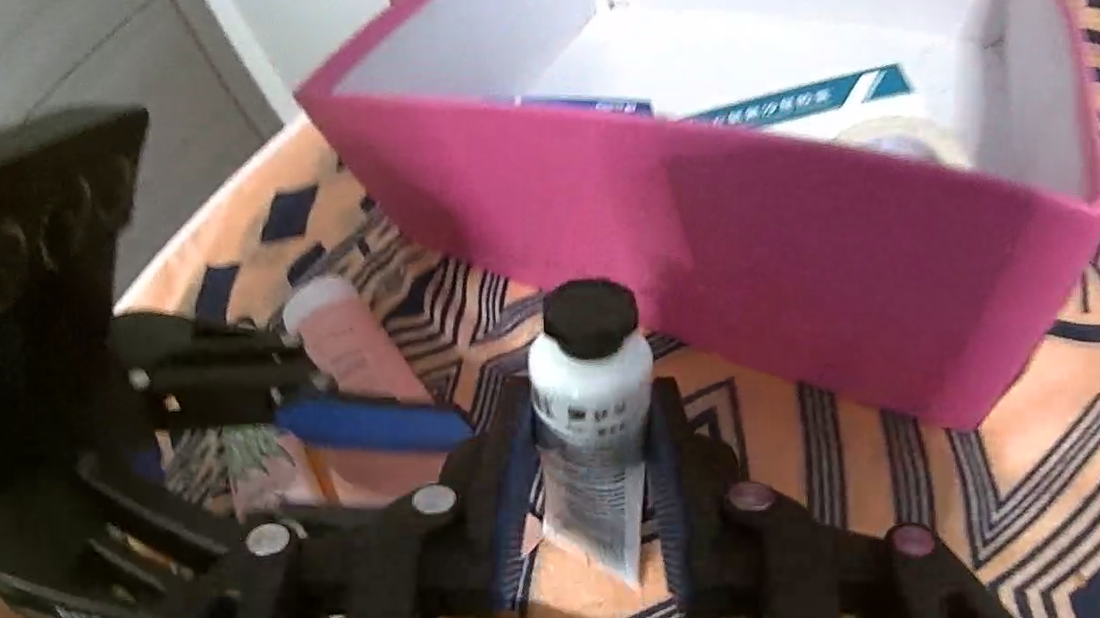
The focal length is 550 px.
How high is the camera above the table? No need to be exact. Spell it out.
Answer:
Seven inches.
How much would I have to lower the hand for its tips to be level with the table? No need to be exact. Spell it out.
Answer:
Two inches.
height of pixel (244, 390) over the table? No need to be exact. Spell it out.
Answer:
Three inches.
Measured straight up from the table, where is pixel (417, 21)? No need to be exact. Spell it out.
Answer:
Four inches.
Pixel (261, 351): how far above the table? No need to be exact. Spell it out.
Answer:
Three inches.
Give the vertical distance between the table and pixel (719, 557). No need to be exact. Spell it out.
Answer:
Three inches.
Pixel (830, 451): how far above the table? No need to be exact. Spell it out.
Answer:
Zero inches.
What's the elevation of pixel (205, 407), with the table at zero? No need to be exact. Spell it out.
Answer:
Three inches.
